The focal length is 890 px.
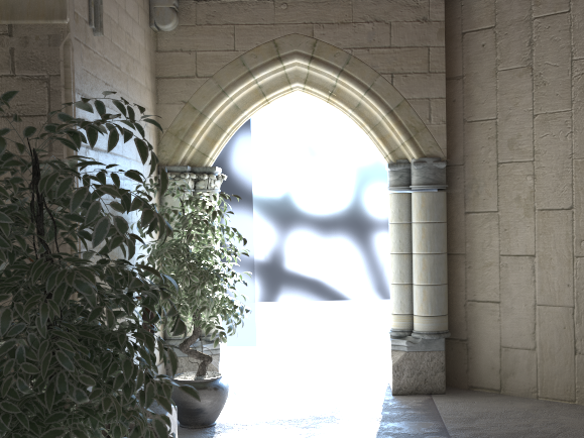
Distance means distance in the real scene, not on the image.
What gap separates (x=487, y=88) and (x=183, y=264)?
2.68 metres

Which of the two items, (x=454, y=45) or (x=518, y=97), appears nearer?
(x=518, y=97)

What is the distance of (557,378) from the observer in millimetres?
6122

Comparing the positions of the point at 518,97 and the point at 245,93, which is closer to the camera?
the point at 518,97

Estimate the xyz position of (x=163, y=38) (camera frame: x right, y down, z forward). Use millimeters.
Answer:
(-923, -1306, 6727)

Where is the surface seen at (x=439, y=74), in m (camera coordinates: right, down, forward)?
(1.09, -1.07, 6.60)

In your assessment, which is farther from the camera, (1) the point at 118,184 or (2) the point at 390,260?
(2) the point at 390,260

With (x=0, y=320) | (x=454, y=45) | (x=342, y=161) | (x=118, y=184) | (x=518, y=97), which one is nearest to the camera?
(x=0, y=320)

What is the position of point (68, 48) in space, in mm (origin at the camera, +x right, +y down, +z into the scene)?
(-1120, -851, 4696)

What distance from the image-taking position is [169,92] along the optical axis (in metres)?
6.72

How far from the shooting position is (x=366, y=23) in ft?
21.8

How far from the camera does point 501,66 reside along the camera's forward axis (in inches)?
255

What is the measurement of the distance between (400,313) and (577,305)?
1.37m

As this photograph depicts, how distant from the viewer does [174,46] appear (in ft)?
22.0

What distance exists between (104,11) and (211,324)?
6.33 feet

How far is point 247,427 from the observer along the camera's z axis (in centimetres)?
568

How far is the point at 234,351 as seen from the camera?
9271mm

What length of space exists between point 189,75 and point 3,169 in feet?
14.7

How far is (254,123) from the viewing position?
856 cm

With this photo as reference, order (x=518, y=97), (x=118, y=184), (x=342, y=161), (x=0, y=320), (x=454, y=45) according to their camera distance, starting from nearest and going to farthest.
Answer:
(x=0, y=320), (x=118, y=184), (x=518, y=97), (x=454, y=45), (x=342, y=161)

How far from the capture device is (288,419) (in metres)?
5.88

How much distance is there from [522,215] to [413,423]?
1762mm

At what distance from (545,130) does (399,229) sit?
1.31 m
